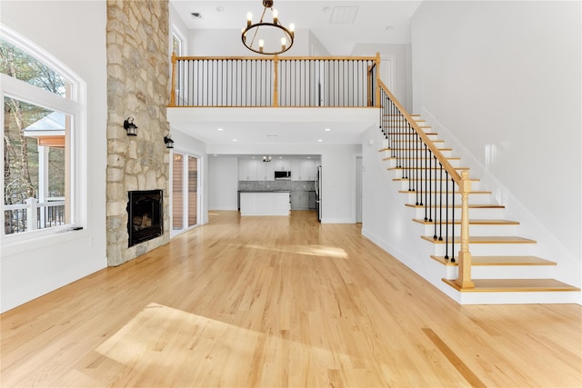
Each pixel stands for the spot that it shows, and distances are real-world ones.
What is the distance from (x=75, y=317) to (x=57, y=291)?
85cm

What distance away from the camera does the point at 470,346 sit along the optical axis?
1.83 m

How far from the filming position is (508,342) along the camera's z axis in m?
1.89

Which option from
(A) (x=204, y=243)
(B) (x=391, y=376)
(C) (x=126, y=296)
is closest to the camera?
(B) (x=391, y=376)

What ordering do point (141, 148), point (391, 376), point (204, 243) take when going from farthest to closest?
point (204, 243), point (141, 148), point (391, 376)

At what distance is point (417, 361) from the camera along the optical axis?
1681mm

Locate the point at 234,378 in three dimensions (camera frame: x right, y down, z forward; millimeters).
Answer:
(-314, 1020, 1522)

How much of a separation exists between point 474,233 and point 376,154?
2.28 m

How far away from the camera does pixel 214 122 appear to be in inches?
209

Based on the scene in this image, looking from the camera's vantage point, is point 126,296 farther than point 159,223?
No

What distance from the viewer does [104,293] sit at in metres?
2.77

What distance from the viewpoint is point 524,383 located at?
149 centimetres

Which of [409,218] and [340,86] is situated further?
[340,86]

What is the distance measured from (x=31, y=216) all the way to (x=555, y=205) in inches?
209

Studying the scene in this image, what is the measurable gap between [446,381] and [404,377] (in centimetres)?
22

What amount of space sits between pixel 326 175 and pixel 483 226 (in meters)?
5.32

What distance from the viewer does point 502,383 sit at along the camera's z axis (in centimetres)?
149

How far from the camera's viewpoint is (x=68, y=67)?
120 inches

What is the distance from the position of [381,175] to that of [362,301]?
2.78 meters

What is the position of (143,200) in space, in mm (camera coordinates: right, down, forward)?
(-2334, 101, 4352)

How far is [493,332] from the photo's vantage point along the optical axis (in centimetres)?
202

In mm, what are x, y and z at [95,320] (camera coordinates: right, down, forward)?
(-1565, 1010, 2201)

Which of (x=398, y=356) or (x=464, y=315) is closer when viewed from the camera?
(x=398, y=356)
